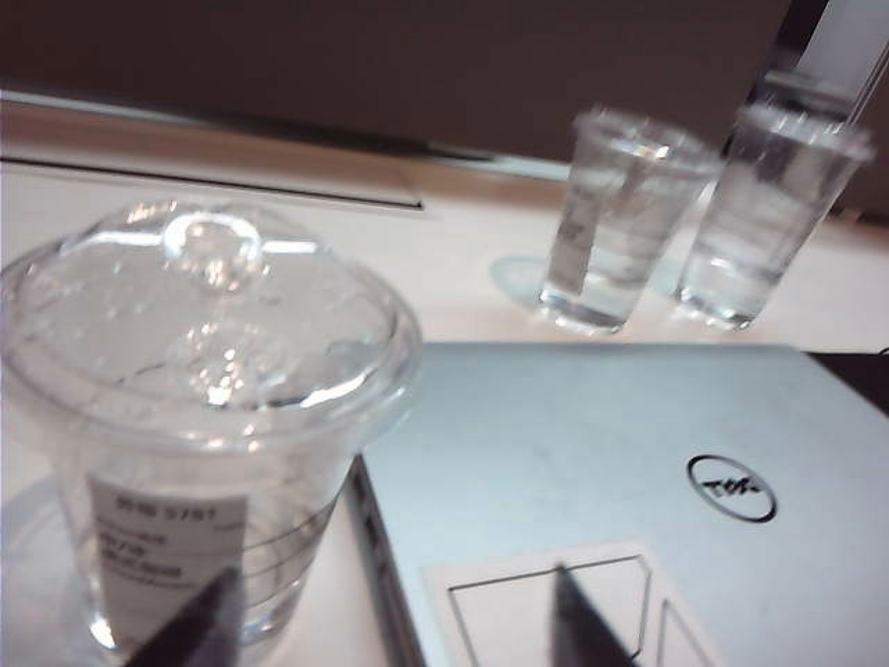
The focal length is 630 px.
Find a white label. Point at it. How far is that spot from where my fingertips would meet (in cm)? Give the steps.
Where the fingertips would meet: at (394, 588), depth ≈ 9.5 cm
White label: at (164, 545), depth ≈ 13.3 cm
Forward = object depth - fingertip depth = 13.3 - 9.5 = 3.8 cm
Right of the fingertips ≈ -5.2 cm
Down from the fingertips ≈ 0.6 cm
Straight-line distance = √(forward² + right² + down²) = √(3.8² + (-5.2)² + 0.6²) = 6.5 cm
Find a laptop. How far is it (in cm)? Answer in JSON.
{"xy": [704, 485], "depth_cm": 28.9}
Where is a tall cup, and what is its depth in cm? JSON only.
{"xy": [202, 364], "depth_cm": 12.9}
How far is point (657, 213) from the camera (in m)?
0.380
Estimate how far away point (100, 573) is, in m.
0.145
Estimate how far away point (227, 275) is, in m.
0.151
